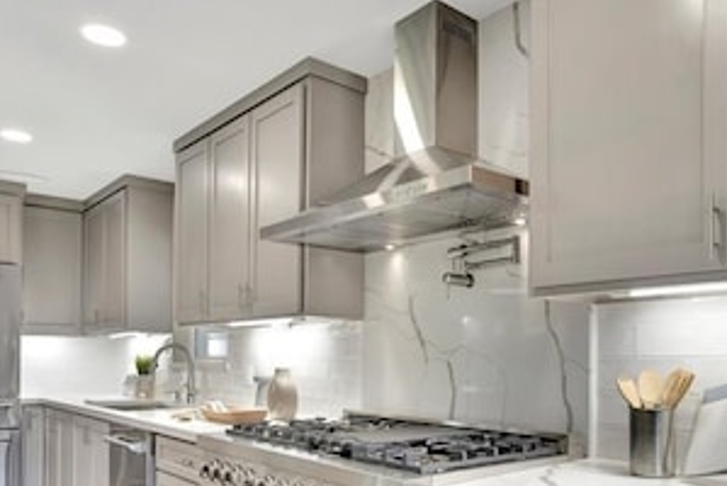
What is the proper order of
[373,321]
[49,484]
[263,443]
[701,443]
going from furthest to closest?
[49,484] → [373,321] → [263,443] → [701,443]

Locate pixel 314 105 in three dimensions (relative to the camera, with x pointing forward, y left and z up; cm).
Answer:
(289, 17, 53)

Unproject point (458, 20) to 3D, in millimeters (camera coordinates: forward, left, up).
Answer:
(2425, -348, 748)

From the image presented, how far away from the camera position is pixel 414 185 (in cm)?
196

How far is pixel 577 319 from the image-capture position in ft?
6.35

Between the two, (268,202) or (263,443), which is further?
(268,202)

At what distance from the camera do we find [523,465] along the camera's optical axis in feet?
5.74

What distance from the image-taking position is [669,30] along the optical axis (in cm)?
148

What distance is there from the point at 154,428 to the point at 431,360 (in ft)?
4.51

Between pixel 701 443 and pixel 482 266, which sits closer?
pixel 701 443

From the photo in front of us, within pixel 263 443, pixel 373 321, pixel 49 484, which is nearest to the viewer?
pixel 263 443

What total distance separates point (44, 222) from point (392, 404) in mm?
3868

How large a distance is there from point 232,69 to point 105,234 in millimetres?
2640

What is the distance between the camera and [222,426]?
3.07 meters

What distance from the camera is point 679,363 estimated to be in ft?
5.43

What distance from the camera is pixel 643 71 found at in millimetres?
1524

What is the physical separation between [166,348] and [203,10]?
8.24ft

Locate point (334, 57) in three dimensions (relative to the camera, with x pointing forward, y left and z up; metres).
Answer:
(2.85, 0.09, 0.71)

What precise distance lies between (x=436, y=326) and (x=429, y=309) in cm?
8

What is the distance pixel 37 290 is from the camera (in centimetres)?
542

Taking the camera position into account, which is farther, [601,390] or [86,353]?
[86,353]

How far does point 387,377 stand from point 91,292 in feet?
11.2

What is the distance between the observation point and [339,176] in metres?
2.92
